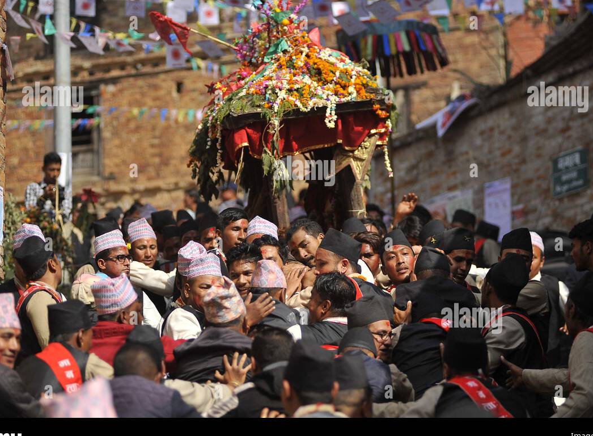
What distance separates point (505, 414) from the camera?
6.35 m

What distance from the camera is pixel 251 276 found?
8.35 metres

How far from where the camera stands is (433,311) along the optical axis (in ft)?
25.7

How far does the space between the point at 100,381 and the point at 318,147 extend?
6.15 meters

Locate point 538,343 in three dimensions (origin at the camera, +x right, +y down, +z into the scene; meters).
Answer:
(1.63, 0.84, 7.74)

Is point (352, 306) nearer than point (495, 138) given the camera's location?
Yes

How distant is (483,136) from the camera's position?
19395 mm

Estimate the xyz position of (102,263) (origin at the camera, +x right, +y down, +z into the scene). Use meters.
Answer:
(-1.50, 0.35, 8.89)

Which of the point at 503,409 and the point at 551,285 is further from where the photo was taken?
the point at 551,285

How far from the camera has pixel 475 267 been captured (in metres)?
10.4

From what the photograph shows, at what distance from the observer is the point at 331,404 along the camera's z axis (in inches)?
235

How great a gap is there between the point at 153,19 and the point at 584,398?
731 cm

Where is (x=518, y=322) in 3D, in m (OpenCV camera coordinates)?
(1.48, 0.70, 7.67)

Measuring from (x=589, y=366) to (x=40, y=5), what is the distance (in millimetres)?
10807

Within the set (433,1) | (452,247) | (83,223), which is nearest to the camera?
(452,247)

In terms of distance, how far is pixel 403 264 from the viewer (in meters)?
9.23

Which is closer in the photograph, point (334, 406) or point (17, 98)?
point (334, 406)

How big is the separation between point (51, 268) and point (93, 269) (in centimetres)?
123

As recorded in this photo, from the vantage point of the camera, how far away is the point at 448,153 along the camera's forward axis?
2034cm

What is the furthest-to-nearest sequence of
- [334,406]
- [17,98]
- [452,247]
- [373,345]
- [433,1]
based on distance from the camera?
[17,98] → [433,1] → [452,247] → [373,345] → [334,406]

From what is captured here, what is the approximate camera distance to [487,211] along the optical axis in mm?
19245

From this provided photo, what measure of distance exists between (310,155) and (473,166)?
762cm

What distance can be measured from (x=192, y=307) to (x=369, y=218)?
334 centimetres
